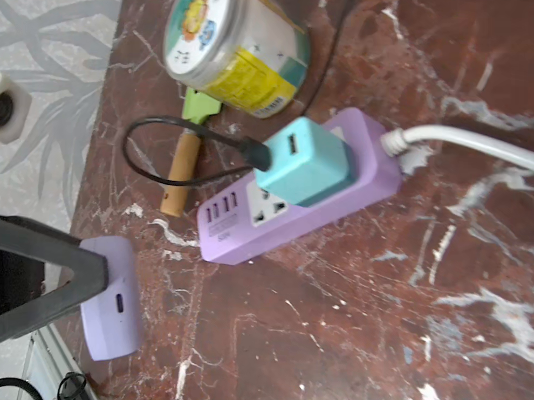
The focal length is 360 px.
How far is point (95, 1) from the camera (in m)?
0.65
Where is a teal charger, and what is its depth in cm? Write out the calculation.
Pixel: (312, 159)
Opposite edges: (267, 191), (341, 139)
Size in pixels = √((341 - 267)² + (191 - 139)²) = 90 px
Actual size ≈ 4.9 cm
Distance from the camera = focal length × actual size / size in pixels = 360 × 4.9 / 90 = 19.6 cm
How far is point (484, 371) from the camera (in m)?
0.18
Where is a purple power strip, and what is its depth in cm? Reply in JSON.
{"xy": [247, 222], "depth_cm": 27.5}
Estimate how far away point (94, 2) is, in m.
0.65
